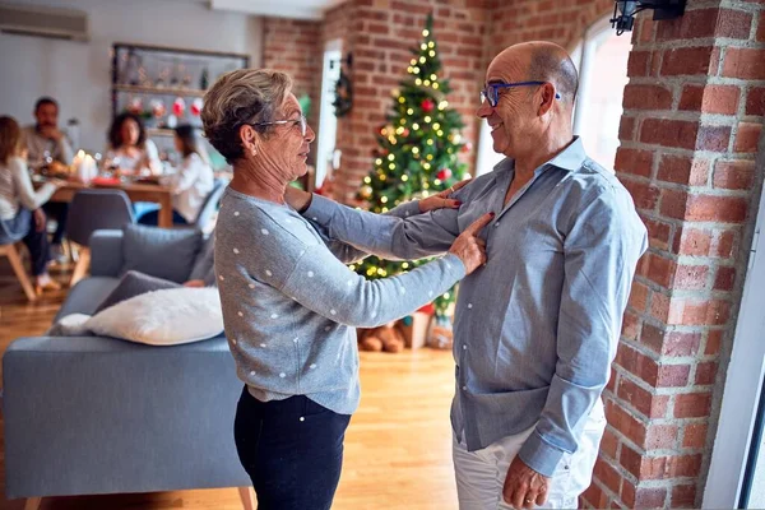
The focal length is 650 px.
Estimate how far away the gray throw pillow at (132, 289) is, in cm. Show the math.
Edge pixels: (93, 313), (183, 285)
True span ≈ 40.8 cm
Span in the image = √((183 - 93)² + (313 - 285)²) = 94 px
Depth = focal length × true span / span in the image = 650 × 40.8 / 94 = 282.1 cm
